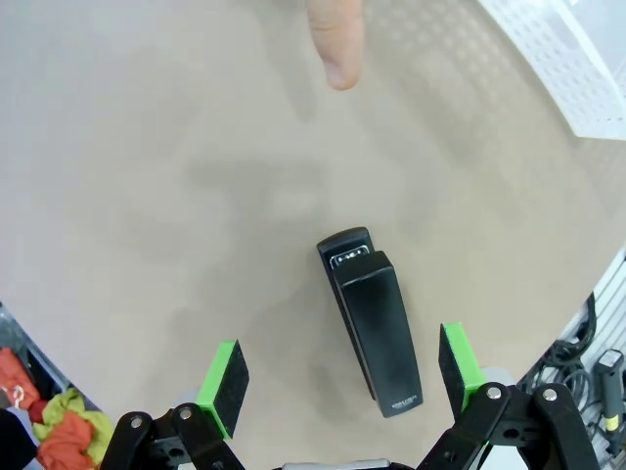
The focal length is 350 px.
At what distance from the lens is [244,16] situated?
0.19 meters

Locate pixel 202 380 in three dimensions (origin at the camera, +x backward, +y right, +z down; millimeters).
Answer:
(-226, -77, 97)

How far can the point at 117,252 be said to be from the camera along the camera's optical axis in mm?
207

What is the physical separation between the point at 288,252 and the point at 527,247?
17.7 centimetres

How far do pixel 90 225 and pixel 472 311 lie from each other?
0.27 meters

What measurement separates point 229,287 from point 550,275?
243mm

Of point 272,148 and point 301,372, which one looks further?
point 301,372

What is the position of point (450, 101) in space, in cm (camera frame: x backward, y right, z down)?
(-21.2, 9.1, -9.3)

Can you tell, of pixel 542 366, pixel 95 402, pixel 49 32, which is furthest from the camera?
pixel 542 366

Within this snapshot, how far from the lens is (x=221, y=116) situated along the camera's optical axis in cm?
20.1

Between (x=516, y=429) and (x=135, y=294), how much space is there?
0.725 ft

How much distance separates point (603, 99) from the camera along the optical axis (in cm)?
16.3

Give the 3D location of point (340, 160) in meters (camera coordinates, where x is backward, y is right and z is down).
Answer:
(-0.212, 0.016, -0.049)

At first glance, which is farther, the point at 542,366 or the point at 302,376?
the point at 542,366

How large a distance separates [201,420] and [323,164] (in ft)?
0.53

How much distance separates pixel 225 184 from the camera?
208 millimetres

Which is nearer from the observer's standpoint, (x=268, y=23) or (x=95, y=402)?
(x=268, y=23)

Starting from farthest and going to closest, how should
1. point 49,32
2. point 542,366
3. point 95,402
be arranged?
point 542,366
point 95,402
point 49,32

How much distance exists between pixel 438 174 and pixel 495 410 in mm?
168

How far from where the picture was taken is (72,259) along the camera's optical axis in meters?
0.20

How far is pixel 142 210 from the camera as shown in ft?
0.67

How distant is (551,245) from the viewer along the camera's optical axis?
235mm

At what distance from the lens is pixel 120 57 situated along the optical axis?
0.19 m
